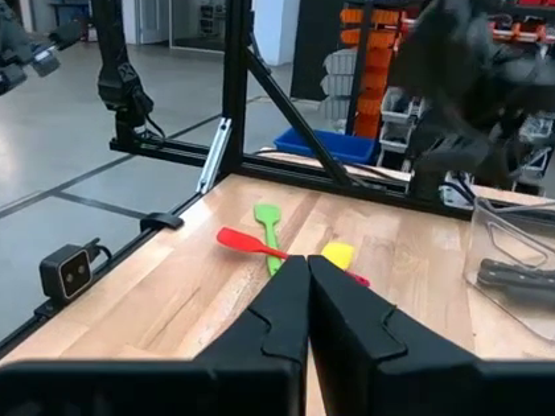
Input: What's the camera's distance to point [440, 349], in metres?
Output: 0.062 m
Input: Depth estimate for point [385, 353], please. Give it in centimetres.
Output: 6.0 cm
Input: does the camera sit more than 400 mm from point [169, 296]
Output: Yes
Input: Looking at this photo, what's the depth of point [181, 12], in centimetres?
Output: 562.8 cm
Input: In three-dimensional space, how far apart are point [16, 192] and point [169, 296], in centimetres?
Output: 237.6 cm
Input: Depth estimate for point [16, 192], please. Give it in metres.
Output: 2.400 m
